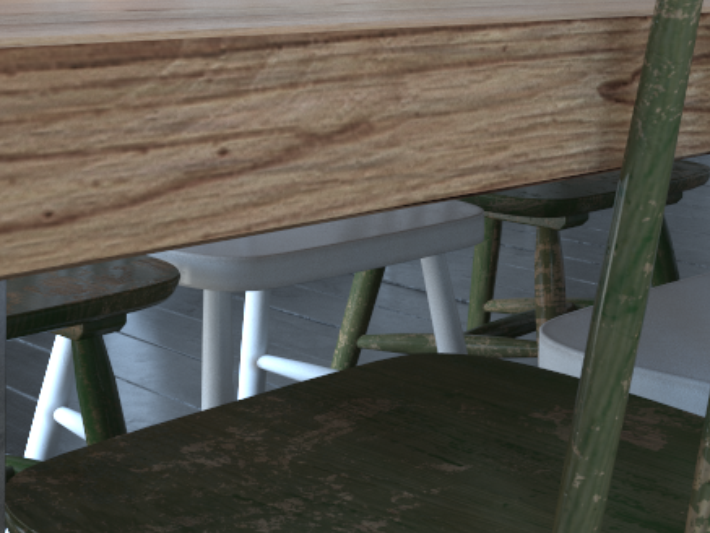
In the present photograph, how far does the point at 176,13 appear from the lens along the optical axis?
558mm

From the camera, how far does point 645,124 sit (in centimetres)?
53

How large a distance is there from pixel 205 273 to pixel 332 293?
171 cm

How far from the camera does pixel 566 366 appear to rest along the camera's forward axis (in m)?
1.13

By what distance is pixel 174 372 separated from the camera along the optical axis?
99.6 inches

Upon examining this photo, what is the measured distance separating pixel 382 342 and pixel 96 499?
122cm

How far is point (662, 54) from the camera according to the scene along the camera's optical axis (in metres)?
0.52

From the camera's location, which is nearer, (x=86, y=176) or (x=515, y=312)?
(x=86, y=176)

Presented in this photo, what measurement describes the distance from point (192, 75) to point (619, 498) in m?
0.50

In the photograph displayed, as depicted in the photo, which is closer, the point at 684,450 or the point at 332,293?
the point at 684,450

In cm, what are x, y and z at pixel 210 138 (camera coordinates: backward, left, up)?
(-42, 4, 4)

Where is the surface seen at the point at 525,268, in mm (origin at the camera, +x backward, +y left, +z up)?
(-3394, -388, 0)

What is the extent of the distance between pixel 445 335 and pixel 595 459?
1.12m

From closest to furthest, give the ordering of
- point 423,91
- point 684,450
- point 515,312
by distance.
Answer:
point 423,91
point 684,450
point 515,312

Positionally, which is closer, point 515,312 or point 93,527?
point 93,527

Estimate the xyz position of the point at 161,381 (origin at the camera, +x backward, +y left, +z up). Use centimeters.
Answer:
(-248, 33, -19)

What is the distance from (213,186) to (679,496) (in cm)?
50

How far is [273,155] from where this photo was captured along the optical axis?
0.44 m

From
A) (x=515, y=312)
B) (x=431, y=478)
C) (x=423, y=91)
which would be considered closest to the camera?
(x=423, y=91)

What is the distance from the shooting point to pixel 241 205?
1.42 feet

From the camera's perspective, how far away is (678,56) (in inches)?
20.3

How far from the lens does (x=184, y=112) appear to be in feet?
1.35

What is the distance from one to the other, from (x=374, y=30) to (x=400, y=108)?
3 centimetres
